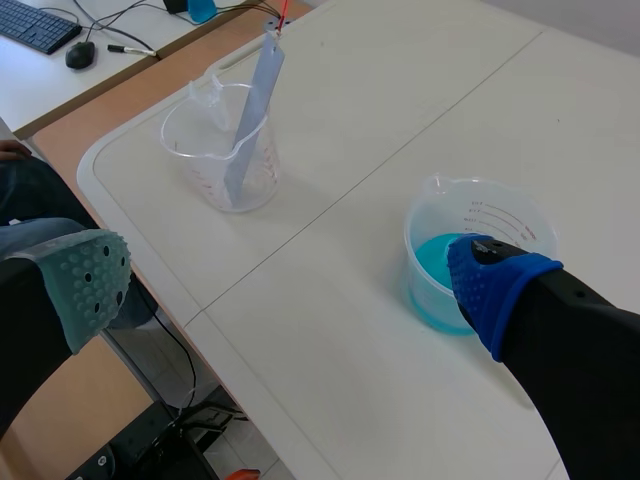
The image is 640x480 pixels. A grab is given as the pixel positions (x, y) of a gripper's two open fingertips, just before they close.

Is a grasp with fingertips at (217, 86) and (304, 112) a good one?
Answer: No

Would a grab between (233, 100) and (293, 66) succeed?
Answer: Yes

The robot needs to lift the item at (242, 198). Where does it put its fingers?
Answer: [[217, 128], [296, 71]]

